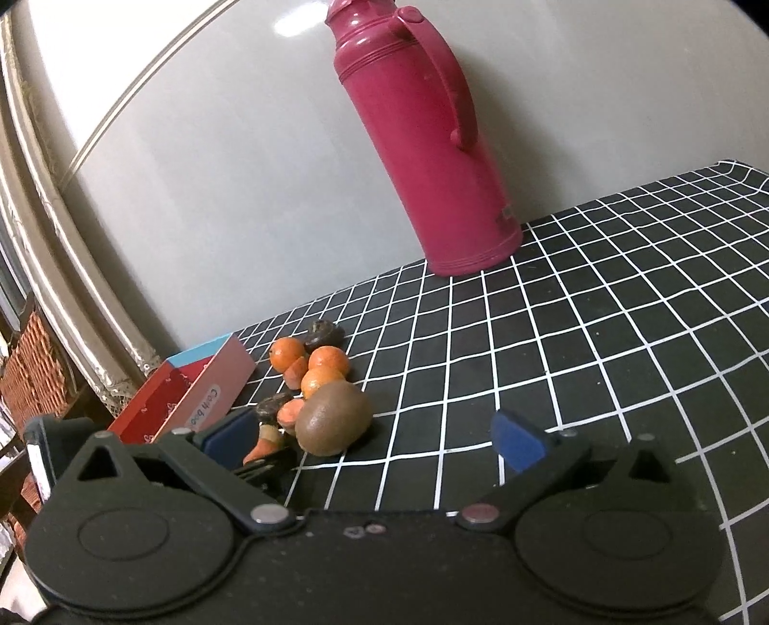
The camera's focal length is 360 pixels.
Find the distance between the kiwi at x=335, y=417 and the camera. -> 240 mm
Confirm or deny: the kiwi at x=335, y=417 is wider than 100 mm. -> no
